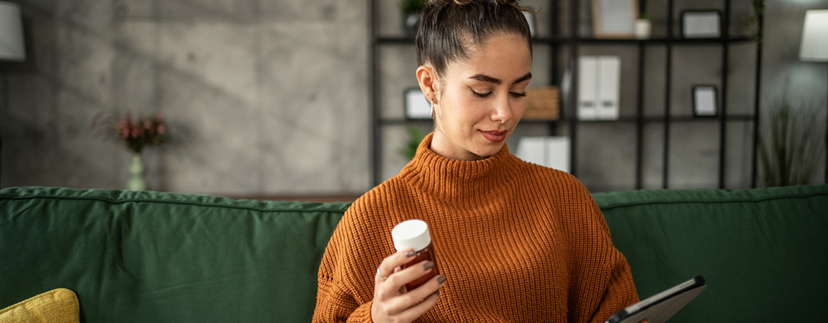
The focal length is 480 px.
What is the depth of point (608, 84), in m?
2.893
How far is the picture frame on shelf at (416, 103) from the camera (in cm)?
305.1
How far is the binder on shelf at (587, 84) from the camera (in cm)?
288.7
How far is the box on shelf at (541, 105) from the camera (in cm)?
293.2
